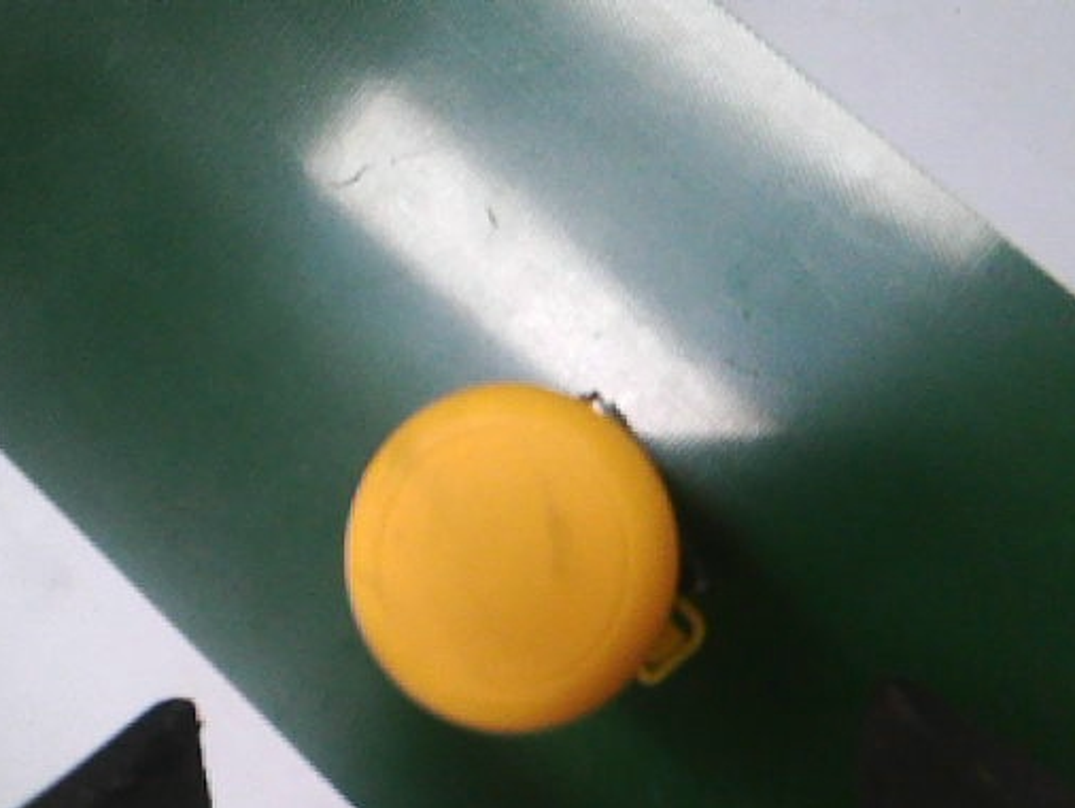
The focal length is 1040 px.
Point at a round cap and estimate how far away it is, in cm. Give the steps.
Pixel: (508, 556)
Endpoints: (465, 389), (558, 725)
Size in pixels = sqrt((558 - 465)**2 + (725 - 389)**2) = 349 px
Physical size ~ 4.4 cm
Distance from the camera = focal length * physical size / size in pixels = 1040 * 4.4 / 349 = 13.1 cm
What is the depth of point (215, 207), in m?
0.202
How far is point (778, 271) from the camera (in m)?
0.181
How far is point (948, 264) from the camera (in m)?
0.176
